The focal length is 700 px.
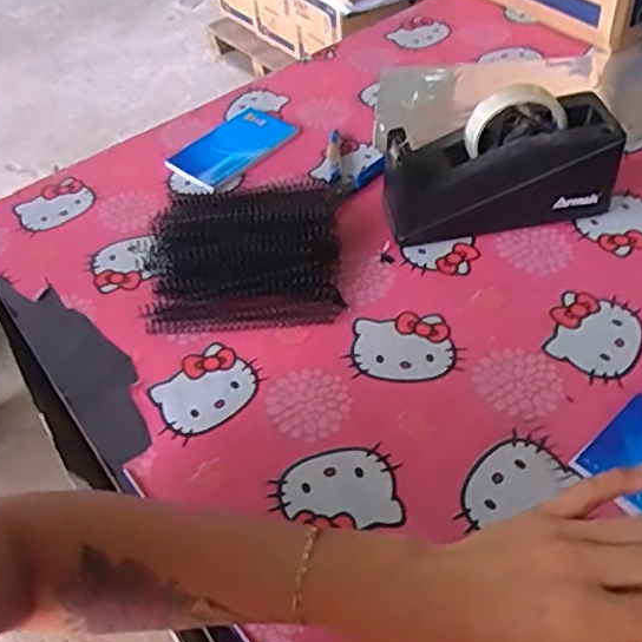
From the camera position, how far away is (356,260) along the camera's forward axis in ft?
2.127

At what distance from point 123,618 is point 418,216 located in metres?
0.406

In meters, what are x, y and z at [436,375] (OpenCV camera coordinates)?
(0.091, 0.043, 0.555)

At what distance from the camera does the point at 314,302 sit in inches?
23.71

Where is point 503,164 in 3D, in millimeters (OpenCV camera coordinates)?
(158, -136, 599)

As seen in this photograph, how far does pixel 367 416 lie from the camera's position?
1.757 feet

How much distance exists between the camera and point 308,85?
86.2 centimetres

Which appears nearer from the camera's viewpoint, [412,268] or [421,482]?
[421,482]

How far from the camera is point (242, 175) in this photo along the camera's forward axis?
75.5 centimetres

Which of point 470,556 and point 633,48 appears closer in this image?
point 470,556

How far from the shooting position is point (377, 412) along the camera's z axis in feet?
1.761

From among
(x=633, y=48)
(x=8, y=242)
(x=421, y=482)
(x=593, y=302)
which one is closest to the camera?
(x=421, y=482)

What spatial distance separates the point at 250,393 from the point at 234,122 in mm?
395

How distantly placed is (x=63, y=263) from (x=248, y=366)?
23.3 centimetres

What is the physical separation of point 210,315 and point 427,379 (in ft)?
0.634

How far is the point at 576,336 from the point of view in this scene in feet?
1.852

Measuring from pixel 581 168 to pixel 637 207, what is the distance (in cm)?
9.4

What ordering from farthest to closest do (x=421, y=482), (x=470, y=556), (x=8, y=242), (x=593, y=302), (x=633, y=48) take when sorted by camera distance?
(x=633, y=48) → (x=8, y=242) → (x=593, y=302) → (x=421, y=482) → (x=470, y=556)

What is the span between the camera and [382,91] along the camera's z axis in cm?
85.0

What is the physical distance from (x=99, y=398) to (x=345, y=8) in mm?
1932

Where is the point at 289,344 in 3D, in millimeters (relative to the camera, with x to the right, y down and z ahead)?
(-26, 19, 584)

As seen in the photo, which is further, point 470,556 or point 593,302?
point 593,302

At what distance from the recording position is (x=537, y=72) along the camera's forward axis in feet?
2.756
